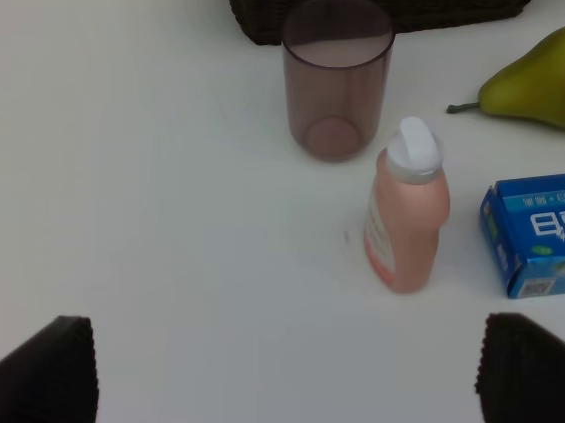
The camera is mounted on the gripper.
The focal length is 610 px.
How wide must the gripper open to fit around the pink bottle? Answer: 3.6 cm
